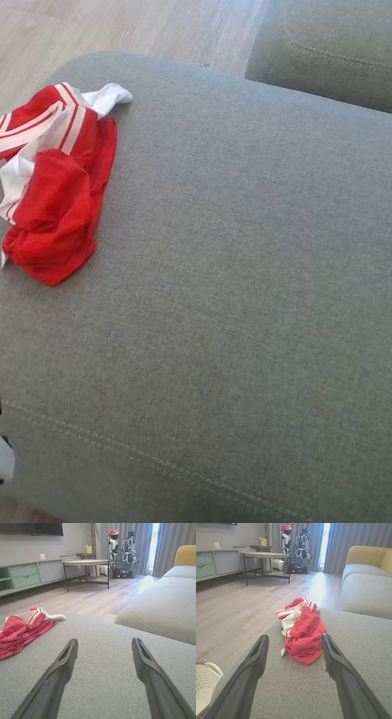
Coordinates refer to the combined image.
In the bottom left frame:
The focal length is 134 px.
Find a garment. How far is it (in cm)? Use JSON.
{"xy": [19, 631], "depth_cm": 38.4}
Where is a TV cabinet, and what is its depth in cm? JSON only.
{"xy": [10, 579], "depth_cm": 181.5}
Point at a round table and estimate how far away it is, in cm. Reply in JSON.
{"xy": [86, 563], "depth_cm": 202.5}
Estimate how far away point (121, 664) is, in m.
0.32
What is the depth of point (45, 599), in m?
2.00
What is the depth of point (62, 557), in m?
2.47
